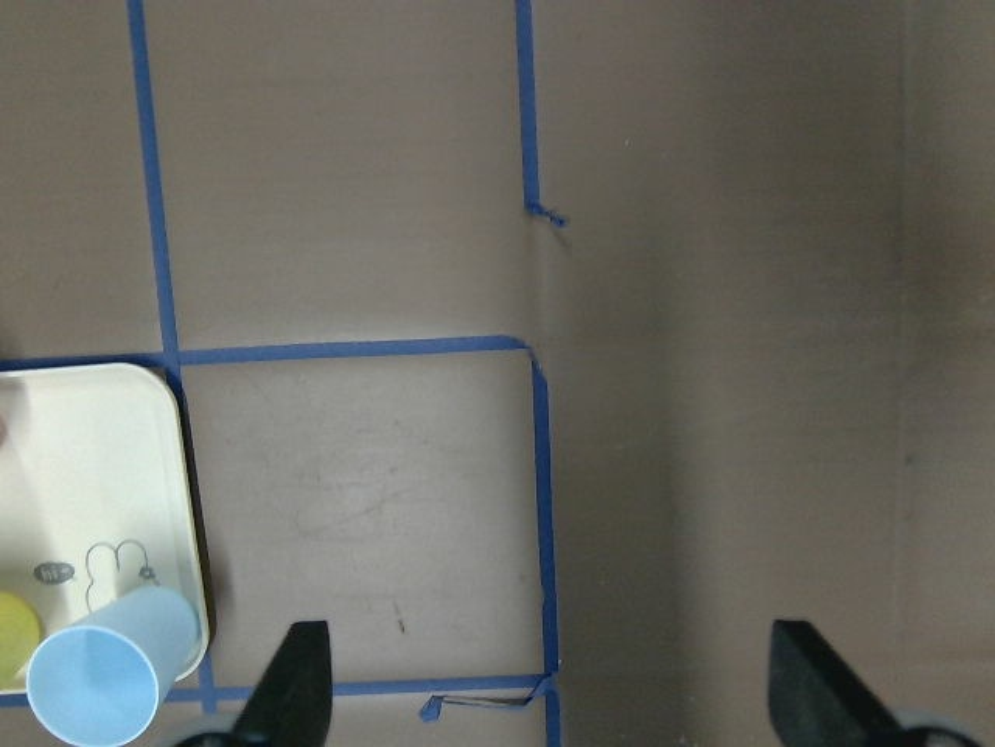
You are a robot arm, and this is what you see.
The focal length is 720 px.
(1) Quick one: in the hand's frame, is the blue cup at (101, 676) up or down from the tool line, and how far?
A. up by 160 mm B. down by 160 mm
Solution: B. down by 160 mm
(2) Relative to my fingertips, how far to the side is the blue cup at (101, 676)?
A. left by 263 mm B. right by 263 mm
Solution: A. left by 263 mm
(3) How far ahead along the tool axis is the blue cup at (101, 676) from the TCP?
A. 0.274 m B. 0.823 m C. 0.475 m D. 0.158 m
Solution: A. 0.274 m
